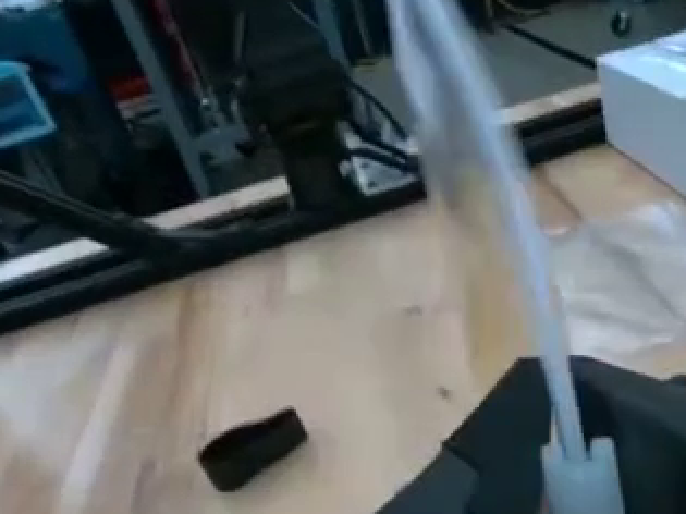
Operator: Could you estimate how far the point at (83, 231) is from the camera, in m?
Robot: Roughly 0.627 m from the viewpoint.
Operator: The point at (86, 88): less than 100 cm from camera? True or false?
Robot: false
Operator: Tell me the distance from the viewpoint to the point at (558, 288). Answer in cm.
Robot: The camera is 43.5 cm from the point at (558, 288).
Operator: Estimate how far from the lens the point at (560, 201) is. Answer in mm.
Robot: 542 mm, roughly.
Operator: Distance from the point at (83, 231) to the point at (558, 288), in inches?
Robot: Looks like 15.6 in.
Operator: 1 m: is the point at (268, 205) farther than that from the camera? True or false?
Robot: false
